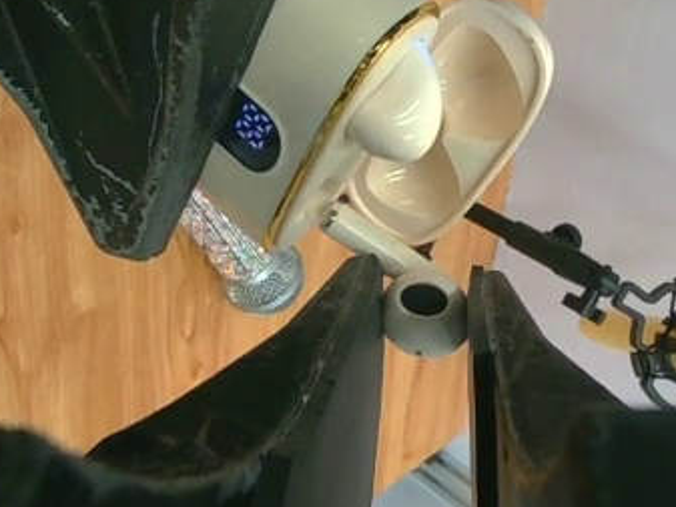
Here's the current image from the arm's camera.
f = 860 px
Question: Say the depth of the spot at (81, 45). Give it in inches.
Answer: 4.6 inches

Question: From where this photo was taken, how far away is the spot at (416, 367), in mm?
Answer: 808 millimeters

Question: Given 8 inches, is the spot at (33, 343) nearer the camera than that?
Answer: No

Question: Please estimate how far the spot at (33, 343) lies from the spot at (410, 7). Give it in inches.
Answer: 16.8 inches

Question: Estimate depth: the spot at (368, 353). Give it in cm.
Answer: 11.1 centimeters

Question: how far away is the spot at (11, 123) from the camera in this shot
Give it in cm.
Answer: 42.3 centimeters

